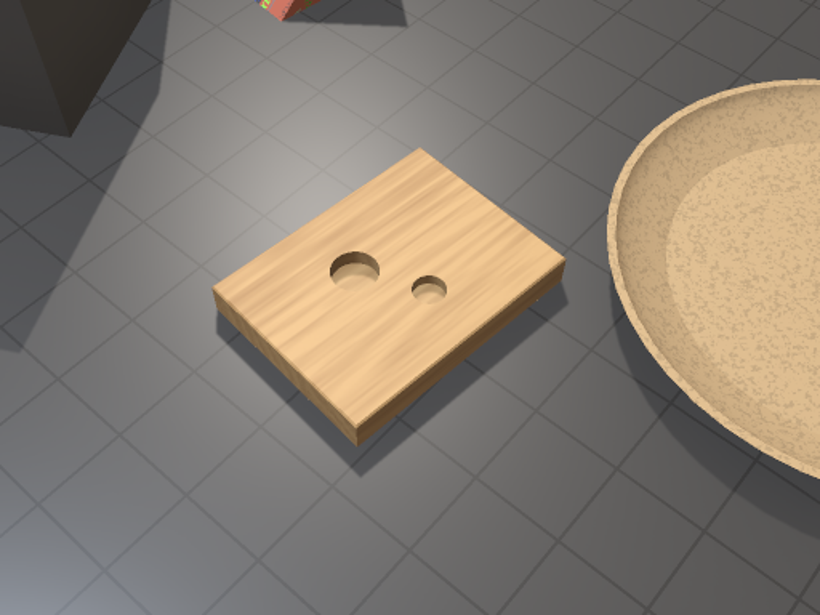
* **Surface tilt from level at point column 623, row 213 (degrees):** 38
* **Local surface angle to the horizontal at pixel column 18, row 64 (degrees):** 90
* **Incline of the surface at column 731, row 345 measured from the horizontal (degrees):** 0
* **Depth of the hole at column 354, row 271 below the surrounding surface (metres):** 0.005
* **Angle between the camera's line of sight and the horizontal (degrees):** 54
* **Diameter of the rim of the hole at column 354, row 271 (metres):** 0.013
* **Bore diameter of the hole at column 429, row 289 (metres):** 0.009
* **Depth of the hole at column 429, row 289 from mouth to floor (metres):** 0.004
